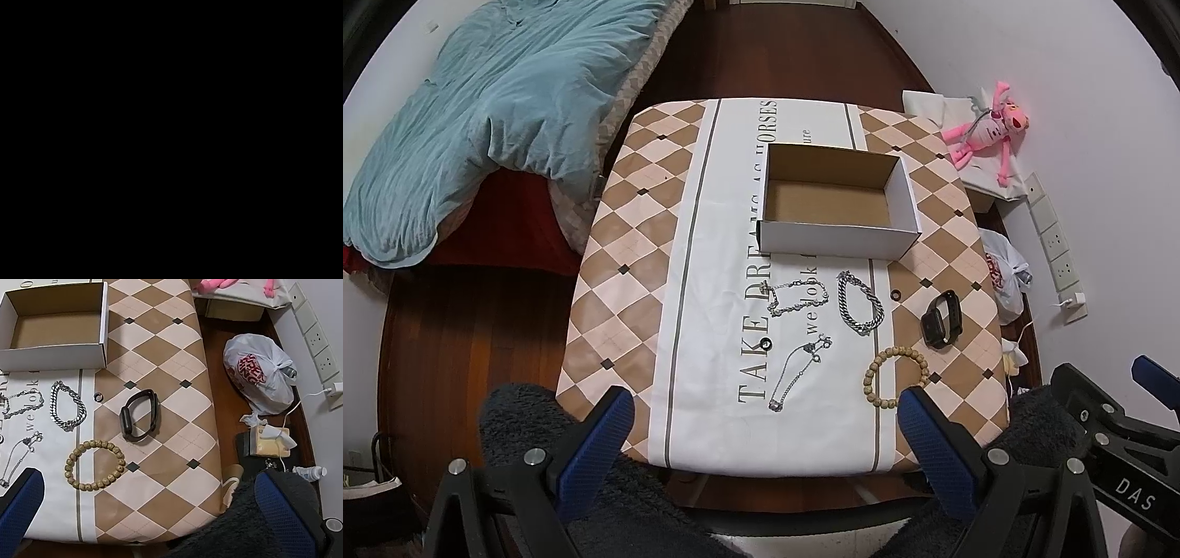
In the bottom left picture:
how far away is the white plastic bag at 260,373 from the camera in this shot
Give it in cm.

About 72.7 centimetres.

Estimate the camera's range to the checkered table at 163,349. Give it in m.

About 0.399 metres.

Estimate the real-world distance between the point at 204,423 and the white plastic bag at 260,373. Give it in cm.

About 44.0 centimetres.

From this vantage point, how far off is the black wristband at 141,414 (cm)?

About 36.3 centimetres.

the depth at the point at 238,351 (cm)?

About 83.0 centimetres.

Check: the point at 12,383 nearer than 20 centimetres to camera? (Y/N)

N.

